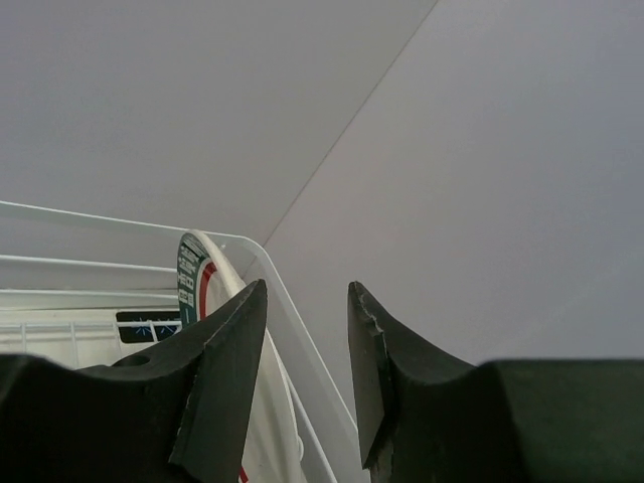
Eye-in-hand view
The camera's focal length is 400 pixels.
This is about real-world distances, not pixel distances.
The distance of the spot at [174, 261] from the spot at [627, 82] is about forty centimetres.
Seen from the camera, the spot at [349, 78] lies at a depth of thirty-five centimetres.
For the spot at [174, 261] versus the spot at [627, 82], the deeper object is the spot at [174, 261].
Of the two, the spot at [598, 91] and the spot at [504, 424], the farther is the spot at [598, 91].
